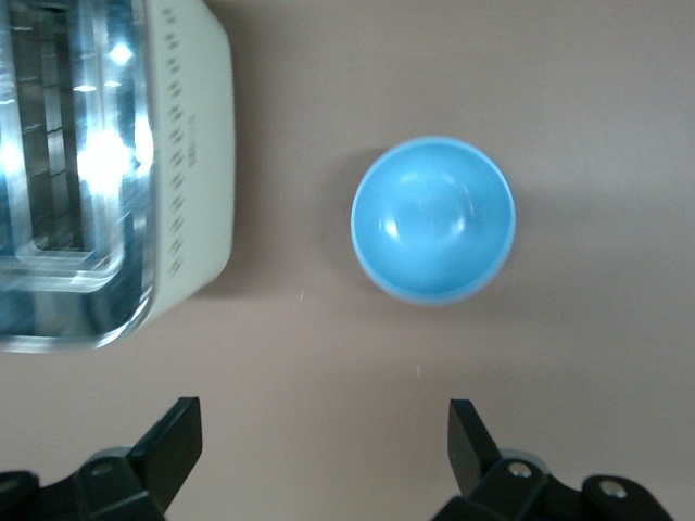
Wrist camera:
Prompt: Along the viewing direction, how far away is the blue bowl at (434, 218)?
Response: 379 millimetres

Prompt: Which of the point at (336, 421) and the point at (12, 218) is the camera farther from?
Response: the point at (336, 421)

Prompt: Range to the point at (620, 144)?
Response: 382 millimetres

Prompt: Roughly how far is the point at (493, 152) from the blue bowl at (434, 218) in the actual scene?
Response: 83 millimetres

Prompt: Is the camera more than 300 millimetres away from the point at (493, 152)? True or false?
Response: true

Prompt: How much distance separates the camera from the point at (180, 38)?
Response: 248 millimetres

Prompt: Estimate the distance that separates the point at (180, 38) and the point at (620, 144).
Response: 374 millimetres

